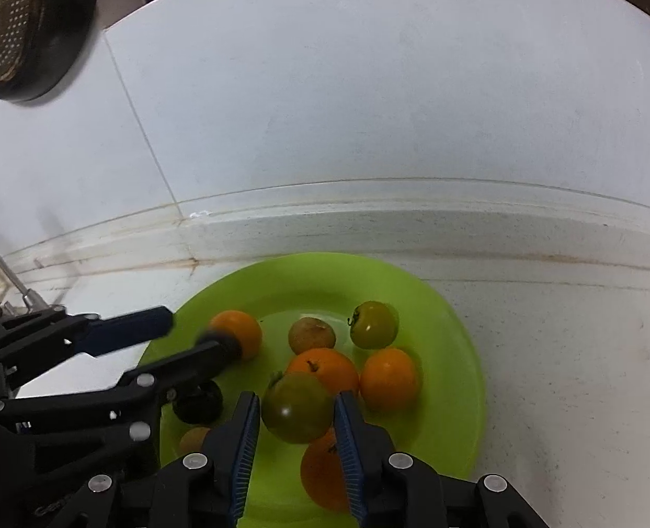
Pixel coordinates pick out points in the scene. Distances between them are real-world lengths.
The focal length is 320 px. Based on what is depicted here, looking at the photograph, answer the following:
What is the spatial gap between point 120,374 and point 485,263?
309mm

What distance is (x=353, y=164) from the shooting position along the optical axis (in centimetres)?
23.3

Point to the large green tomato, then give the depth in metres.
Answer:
[298, 408], 0.099 metres

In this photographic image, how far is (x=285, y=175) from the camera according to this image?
0.247m

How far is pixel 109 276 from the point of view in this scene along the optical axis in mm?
324

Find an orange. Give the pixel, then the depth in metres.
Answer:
[325, 469], 0.113 metres

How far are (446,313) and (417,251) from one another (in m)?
0.083

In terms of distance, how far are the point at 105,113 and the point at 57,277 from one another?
0.288 metres

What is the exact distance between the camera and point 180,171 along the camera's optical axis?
25.2 cm

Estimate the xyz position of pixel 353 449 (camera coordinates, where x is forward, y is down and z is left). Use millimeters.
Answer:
(74, 48, -8)

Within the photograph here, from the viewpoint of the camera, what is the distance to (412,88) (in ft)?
0.615

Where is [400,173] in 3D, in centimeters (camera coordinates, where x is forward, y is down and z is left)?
(23.2, -6.9, -5.7)

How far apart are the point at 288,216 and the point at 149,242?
15.3cm

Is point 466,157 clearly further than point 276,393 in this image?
Yes

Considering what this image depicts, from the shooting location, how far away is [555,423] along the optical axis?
13.6 cm

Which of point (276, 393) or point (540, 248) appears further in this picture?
point (540, 248)

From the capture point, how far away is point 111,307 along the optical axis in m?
0.278

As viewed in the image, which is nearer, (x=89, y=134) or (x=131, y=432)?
(x=131, y=432)

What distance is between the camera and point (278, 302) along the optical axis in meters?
0.228
